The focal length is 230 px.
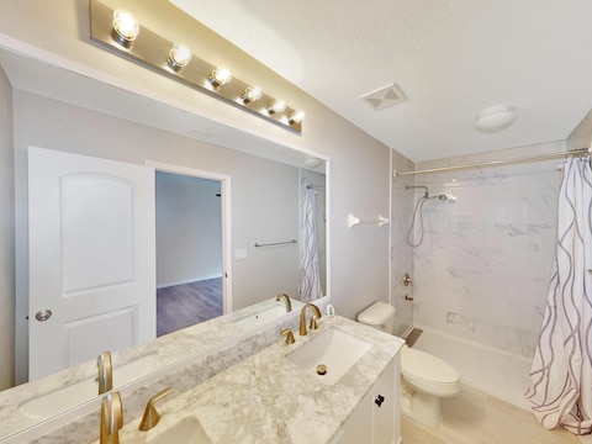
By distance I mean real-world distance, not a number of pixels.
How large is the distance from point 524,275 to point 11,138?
3540 millimetres

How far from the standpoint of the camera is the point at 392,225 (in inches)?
91.7

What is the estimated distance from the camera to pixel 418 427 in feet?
5.09

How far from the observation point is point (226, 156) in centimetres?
115

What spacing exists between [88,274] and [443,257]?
122 inches

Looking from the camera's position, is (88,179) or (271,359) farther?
(271,359)

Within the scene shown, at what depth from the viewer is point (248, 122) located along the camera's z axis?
119 centimetres

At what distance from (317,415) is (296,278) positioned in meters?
0.75

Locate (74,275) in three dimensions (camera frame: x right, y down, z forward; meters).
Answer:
(-0.70, 0.17, 0.79)

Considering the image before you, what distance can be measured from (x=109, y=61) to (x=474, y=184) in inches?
122

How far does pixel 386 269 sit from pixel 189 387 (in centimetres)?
191

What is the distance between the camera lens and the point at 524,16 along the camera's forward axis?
791 millimetres

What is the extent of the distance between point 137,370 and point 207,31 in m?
1.39

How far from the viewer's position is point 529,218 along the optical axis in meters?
2.08

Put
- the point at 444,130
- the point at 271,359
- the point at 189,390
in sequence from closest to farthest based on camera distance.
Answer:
the point at 189,390 → the point at 271,359 → the point at 444,130

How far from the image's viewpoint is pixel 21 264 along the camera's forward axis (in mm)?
717

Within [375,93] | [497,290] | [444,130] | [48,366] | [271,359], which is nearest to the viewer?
[48,366]

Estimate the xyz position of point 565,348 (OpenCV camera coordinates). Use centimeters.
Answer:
(202, 94, 149)

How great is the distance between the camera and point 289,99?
1364 millimetres

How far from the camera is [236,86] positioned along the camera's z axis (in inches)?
43.6

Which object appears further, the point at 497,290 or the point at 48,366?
the point at 497,290

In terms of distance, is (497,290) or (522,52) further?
(497,290)

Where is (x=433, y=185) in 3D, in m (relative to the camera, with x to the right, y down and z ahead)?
(1.74, -0.45, 2.64)
